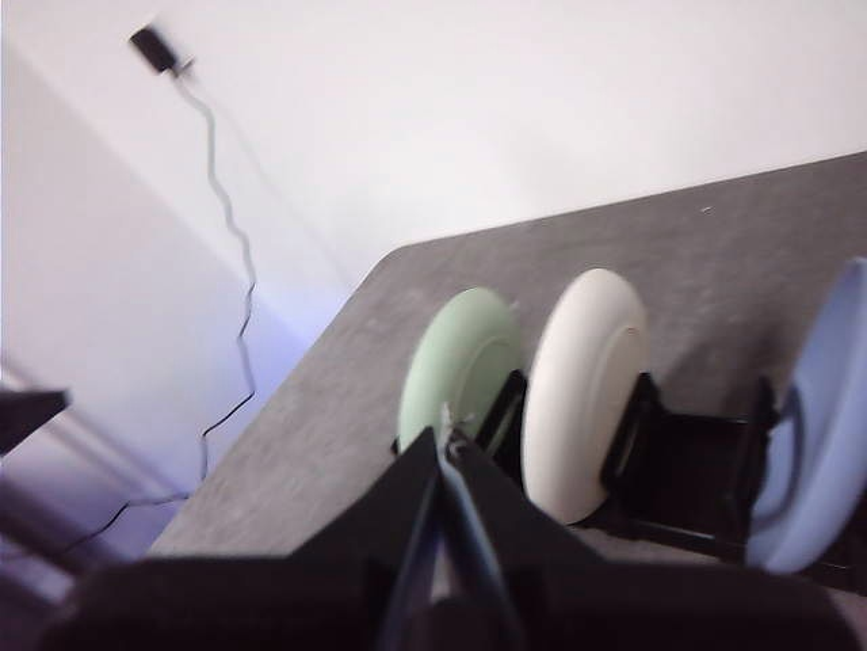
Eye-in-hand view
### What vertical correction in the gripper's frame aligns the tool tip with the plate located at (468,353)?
Down 13.8 centimetres.

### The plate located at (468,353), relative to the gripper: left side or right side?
Right.

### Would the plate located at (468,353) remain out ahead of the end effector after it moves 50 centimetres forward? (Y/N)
N.

